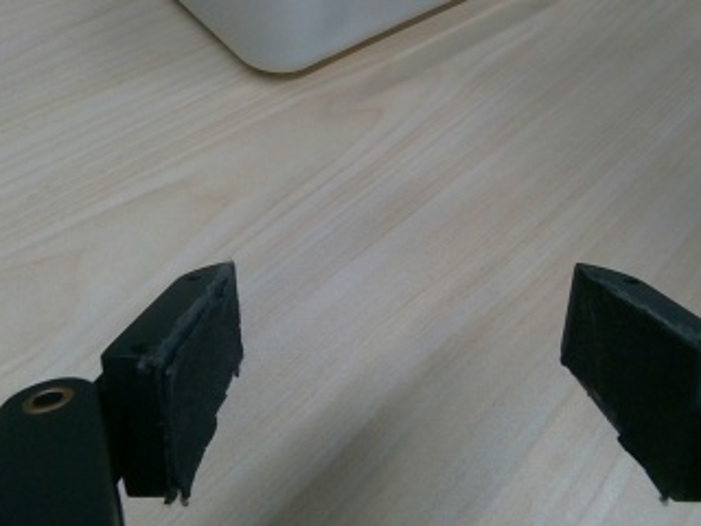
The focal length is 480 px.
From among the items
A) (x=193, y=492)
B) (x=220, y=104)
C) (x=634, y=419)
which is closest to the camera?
(x=634, y=419)

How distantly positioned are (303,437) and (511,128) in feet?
0.523

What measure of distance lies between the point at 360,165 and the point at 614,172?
0.112 m

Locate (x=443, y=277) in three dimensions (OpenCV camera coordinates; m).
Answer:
(0.034, 0.005, 0.172)

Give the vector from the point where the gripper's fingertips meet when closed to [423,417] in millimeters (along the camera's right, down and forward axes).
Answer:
(10, 40, 33)

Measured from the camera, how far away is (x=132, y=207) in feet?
0.578

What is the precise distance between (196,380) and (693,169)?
231mm

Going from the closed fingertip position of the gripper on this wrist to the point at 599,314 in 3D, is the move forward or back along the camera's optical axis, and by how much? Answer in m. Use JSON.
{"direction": "back", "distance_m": 0.026}

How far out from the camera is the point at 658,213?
0.195 meters

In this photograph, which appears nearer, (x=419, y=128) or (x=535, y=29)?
(x=419, y=128)

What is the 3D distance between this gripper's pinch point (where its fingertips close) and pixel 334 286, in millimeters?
56

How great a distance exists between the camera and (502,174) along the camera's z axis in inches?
7.83

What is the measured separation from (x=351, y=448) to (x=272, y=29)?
0.519 ft

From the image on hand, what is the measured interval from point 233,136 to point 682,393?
17.6 centimetres

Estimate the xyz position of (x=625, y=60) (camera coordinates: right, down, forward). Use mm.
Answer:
(145, -107, 245)

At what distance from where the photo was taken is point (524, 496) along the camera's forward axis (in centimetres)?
13.7

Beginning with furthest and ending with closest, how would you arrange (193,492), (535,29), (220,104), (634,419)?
(535,29) > (220,104) > (193,492) > (634,419)

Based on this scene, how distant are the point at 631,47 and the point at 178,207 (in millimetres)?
247

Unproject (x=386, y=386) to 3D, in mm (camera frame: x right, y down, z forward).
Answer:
(11, 39, 150)

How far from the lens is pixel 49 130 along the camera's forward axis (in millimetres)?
191

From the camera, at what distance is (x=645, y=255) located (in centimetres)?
18.4

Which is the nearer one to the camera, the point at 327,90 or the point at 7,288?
the point at 7,288

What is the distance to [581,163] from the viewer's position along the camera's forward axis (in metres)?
0.206

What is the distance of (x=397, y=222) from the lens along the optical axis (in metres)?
0.182

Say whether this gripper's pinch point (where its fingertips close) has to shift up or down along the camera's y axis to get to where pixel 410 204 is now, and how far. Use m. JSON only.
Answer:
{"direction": "up", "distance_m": 0.030}

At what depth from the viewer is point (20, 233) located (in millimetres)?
167

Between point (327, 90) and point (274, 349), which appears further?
point (327, 90)
